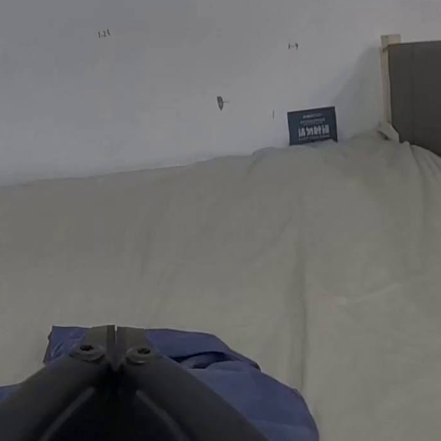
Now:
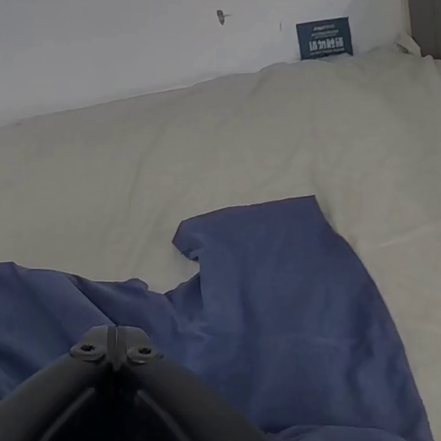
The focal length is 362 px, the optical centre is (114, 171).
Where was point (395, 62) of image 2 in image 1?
[375, 148]
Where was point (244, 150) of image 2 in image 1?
[240, 224]
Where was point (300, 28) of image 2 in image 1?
[291, 115]
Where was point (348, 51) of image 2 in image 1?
[333, 137]
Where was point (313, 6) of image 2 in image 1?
[303, 96]
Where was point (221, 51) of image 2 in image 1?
[217, 133]
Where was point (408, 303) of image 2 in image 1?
[379, 342]
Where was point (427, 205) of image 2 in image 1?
[395, 269]
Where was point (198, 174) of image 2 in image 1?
[200, 243]
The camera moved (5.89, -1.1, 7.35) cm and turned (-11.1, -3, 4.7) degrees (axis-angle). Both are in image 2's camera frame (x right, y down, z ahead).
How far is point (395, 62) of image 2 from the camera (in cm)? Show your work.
In image 1: (375, 148)
Lens distortion: too large to triangulate
Depth ≈ 70.9 cm
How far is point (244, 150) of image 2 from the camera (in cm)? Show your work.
In image 1: (240, 224)
Lens distortion: too large to triangulate
Depth ≈ 53.6 cm
